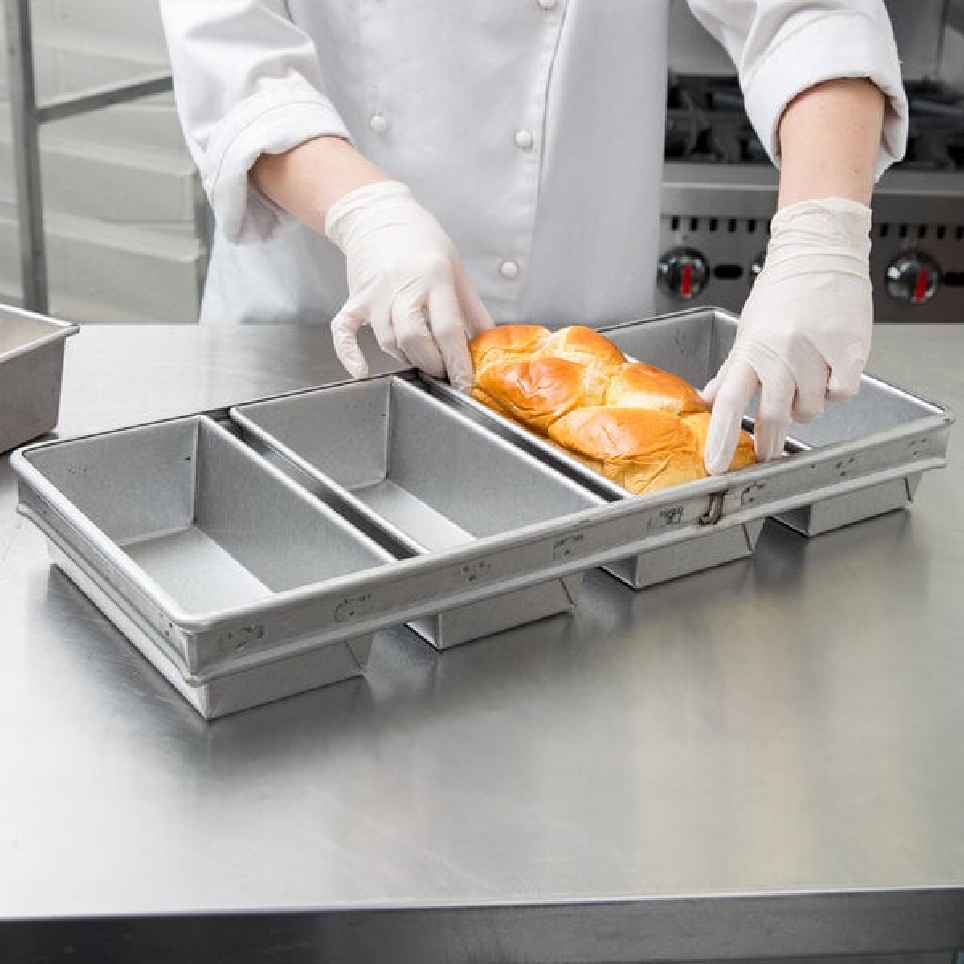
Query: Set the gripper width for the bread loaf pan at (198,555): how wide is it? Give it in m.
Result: 0.14 m.
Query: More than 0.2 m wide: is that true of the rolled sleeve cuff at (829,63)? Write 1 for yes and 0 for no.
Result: 0
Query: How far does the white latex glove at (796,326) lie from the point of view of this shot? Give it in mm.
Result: 1420 mm.
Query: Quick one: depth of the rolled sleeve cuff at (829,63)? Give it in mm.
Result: 1545 mm.
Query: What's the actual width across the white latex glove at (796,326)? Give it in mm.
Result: 87 mm.
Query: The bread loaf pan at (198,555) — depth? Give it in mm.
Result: 1390 mm.
